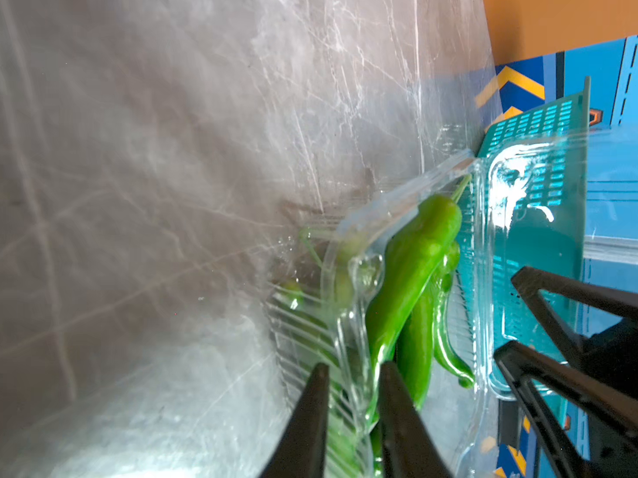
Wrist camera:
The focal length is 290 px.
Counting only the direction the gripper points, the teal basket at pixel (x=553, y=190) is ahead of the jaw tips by 17 centimeters.
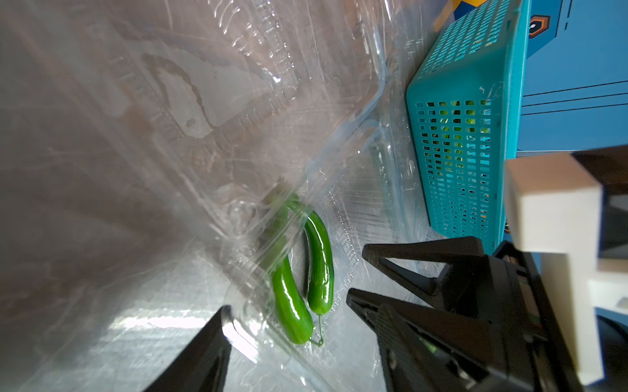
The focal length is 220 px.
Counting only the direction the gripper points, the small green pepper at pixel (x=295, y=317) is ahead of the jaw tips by 4 centimeters.
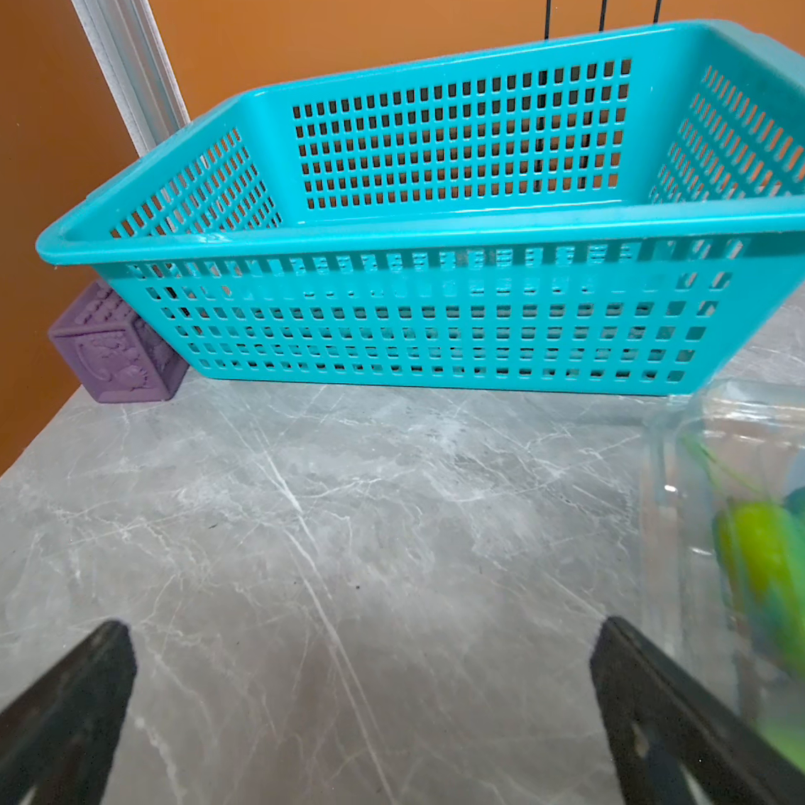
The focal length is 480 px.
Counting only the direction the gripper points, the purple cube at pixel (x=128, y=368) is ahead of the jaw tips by 20 centimeters.
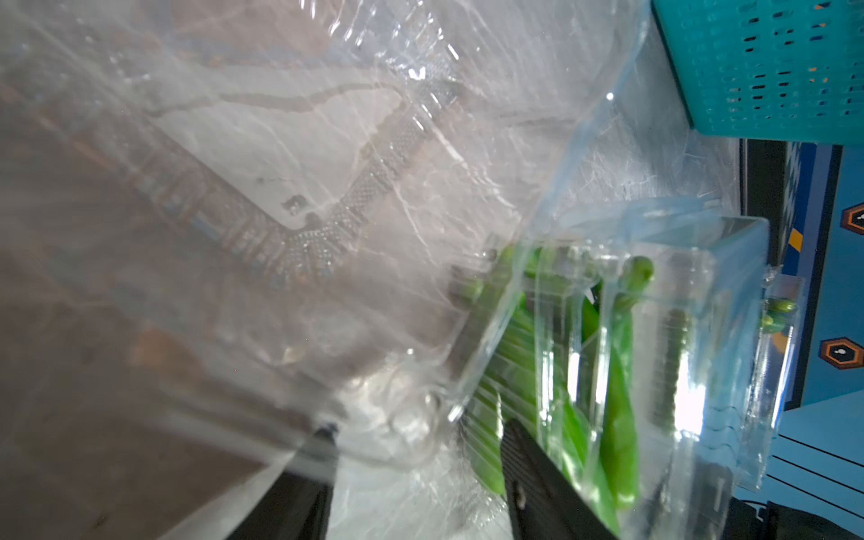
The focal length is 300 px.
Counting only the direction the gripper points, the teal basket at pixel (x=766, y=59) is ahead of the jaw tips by 17 centimeters.
